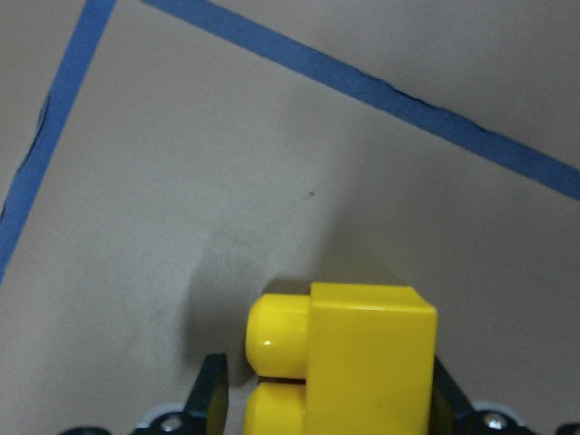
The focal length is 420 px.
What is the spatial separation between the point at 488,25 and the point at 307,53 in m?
0.065

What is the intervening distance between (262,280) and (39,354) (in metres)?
0.091

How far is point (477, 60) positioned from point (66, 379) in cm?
19.5

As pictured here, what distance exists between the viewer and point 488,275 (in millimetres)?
155

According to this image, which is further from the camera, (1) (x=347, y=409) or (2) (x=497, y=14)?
(2) (x=497, y=14)

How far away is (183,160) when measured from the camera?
0.156 m

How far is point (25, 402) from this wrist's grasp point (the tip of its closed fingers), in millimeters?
117

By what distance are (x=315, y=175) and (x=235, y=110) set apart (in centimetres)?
3.8

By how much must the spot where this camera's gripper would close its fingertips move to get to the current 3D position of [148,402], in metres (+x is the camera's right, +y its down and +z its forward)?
(-0.068, 0.013, 0.001)

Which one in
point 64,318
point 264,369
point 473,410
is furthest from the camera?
point 64,318

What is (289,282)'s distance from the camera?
0.516 feet

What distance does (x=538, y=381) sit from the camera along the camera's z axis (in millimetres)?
157

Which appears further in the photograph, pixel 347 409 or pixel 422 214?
pixel 422 214

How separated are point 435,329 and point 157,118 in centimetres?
12.0

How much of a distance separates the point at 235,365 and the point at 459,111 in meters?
0.126

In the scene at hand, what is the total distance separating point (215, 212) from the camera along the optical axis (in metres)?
0.157

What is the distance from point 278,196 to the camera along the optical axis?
156 mm

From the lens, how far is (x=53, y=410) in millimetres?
162

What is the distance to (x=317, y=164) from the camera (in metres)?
0.155

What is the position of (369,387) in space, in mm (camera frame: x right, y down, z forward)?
(23, 50, 125)

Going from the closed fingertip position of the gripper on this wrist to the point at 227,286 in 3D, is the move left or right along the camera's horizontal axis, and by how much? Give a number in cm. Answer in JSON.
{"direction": "left", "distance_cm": 3.7}

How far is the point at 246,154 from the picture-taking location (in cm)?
15.5

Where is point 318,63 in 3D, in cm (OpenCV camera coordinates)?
(0.9, -5.6, 15.2)

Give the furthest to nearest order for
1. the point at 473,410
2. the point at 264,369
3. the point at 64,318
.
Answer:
the point at 64,318
the point at 264,369
the point at 473,410

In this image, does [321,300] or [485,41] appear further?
[485,41]

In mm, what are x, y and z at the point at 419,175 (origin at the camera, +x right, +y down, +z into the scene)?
(46, -16, 154)
